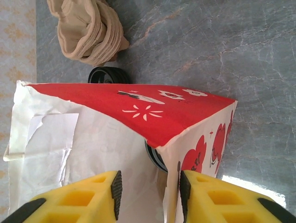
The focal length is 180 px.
> The spot at pixel (195, 71) or the spot at pixel (22, 59): which one is nearer the camera?
spot at pixel (195, 71)
> The spot at pixel (256, 64) or the spot at pixel (51, 197): which one is nearer the camera?
spot at pixel (51, 197)
> Please tell me the depth of the spot at pixel (174, 51) as seen from the camera. Answer in millimetres. Number only.
340
> Find the depth of the spot at pixel (69, 22). Answer in millimetres. Number only.
350
